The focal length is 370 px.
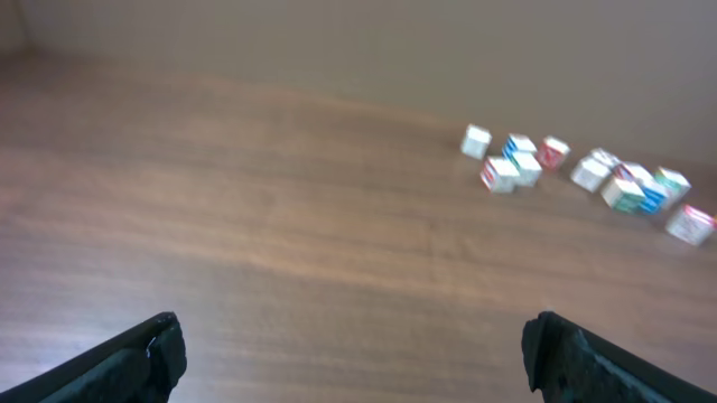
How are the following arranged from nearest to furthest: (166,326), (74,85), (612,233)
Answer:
(166,326)
(612,233)
(74,85)

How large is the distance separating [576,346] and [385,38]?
1.817ft

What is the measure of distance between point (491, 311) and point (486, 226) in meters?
0.116

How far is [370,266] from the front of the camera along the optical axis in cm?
32.4

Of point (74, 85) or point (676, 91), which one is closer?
point (74, 85)

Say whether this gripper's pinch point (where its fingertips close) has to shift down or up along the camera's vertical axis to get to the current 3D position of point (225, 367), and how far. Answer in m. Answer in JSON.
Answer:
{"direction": "down", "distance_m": 0.074}

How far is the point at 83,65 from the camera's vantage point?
0.545 m

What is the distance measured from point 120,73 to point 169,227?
37.0cm

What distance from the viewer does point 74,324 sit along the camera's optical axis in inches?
9.41

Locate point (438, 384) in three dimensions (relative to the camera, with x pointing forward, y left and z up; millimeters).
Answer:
(250, -54, -126)

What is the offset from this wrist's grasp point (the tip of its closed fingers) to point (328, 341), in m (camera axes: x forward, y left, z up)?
(0.166, 0.022, -0.067)

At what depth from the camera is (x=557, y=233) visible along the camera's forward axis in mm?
410

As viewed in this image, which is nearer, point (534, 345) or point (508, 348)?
point (534, 345)

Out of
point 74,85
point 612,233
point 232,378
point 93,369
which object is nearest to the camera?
point 93,369

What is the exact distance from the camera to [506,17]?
52.6 cm

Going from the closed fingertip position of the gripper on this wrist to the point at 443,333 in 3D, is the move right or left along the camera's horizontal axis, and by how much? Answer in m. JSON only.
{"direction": "right", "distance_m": 0.065}

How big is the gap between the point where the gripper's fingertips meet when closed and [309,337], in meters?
0.181

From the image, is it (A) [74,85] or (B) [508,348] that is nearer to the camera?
(B) [508,348]

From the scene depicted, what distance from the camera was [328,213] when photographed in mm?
371

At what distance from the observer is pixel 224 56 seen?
58.6 cm

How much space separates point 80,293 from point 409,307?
0.244m

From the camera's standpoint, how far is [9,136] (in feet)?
1.257

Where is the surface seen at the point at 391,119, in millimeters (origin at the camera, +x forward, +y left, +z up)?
(573, -49, 131)

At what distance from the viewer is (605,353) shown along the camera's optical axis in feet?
0.230

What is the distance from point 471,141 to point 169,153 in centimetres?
38.5

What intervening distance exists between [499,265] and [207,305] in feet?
0.858

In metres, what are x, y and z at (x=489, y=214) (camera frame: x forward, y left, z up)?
(0.417, -0.147, -0.014)
